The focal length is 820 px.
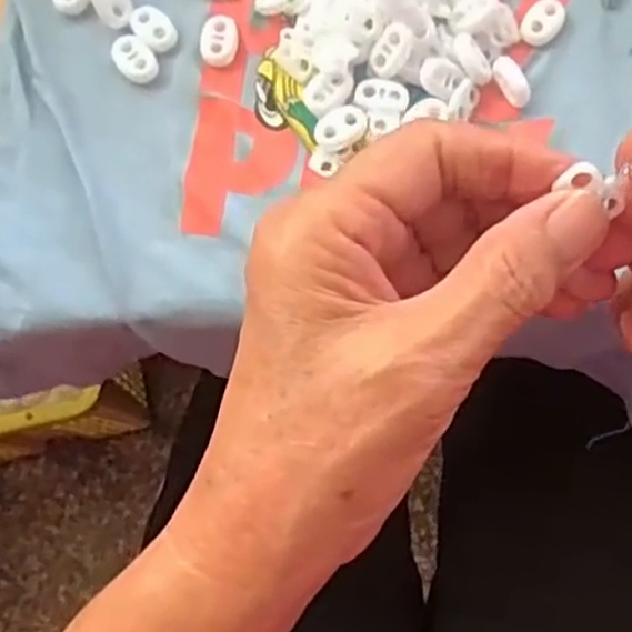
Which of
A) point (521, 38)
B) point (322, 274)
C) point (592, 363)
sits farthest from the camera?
point (592, 363)

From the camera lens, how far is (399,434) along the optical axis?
0.182 metres

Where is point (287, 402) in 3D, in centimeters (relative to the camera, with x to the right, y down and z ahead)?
(-0.6, 2.0, 19.0)

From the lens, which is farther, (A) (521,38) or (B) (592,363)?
(B) (592,363)

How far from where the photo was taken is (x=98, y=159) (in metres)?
0.344

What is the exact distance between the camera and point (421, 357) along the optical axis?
180mm

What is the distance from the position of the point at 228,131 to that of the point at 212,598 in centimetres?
20.8

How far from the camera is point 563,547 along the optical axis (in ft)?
1.321

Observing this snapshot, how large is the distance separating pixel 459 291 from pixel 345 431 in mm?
42

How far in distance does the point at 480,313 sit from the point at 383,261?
3.3 cm

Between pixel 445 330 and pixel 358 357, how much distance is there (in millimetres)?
21

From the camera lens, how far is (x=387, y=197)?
0.651ft

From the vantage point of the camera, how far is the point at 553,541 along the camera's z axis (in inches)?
15.94

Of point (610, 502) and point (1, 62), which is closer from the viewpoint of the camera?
point (1, 62)

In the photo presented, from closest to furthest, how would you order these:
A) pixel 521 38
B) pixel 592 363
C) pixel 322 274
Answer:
1. pixel 322 274
2. pixel 521 38
3. pixel 592 363

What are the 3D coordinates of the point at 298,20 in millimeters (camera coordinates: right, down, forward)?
(-7, -125, 350)

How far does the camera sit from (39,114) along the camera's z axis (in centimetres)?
35.4

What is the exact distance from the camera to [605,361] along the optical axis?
38.4cm

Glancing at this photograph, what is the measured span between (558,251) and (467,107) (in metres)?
0.158

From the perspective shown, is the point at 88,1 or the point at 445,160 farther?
the point at 88,1

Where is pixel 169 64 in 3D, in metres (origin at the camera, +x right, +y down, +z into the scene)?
(-0.061, -0.106, 0.356)

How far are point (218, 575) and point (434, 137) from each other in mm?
118

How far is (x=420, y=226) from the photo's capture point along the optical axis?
0.718ft
